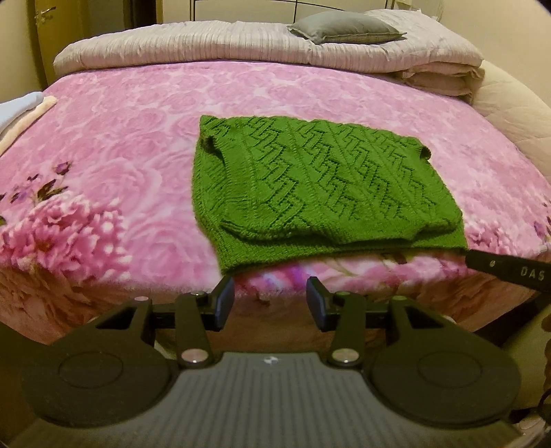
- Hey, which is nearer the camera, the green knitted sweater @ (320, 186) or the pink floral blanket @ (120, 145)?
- The green knitted sweater is nearer.
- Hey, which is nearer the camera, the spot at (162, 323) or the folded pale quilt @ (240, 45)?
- The spot at (162, 323) is nearer.
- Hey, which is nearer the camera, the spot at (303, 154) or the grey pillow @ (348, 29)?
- The spot at (303, 154) is nearer.
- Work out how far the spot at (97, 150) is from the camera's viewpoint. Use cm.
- 38.3 centimeters from the camera.
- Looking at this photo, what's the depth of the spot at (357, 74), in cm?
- It's about 83.0 centimeters away.
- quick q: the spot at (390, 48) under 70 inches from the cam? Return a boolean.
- True
